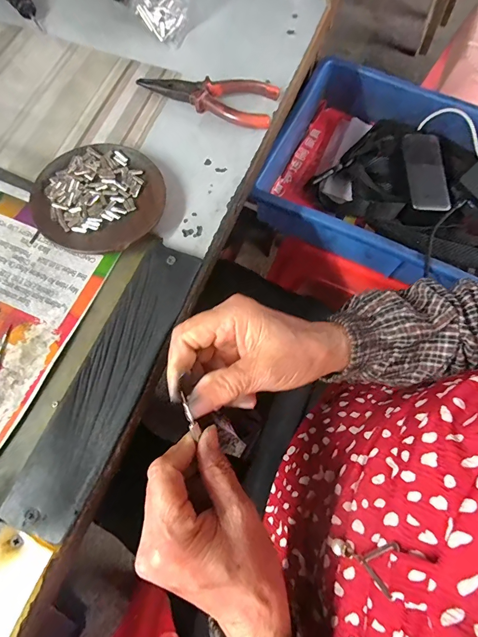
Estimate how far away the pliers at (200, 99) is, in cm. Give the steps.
Edge pixels: (138, 85), (267, 114)
True size across the line of sight ≈ 14.0 cm
Size in pixels = √((267 - 138)² + (114 - 85)²) = 132 px
Focal length ≈ 340 px
Distance from the camera = focal length × true size / size in pixels = 340 × 14.0 / 132 = 36.1 cm
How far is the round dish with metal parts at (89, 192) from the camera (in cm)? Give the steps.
Edge pixels: (29, 199), (166, 199)
True size across the line of sight ≈ 12.5 cm
Size in pixels = 166 - 29 = 137 px
Distance from the camera = focal length × true size / size in pixels = 340 × 12.5 / 137 = 31.0 cm
